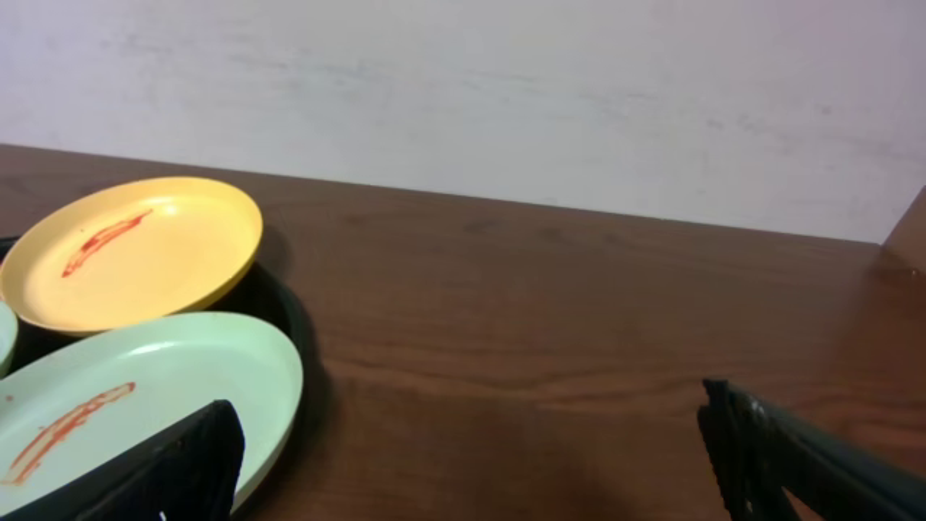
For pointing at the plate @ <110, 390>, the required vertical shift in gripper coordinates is down.
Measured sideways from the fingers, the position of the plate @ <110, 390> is 21.1 cm left.
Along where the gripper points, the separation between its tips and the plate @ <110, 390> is 14.9 cm.
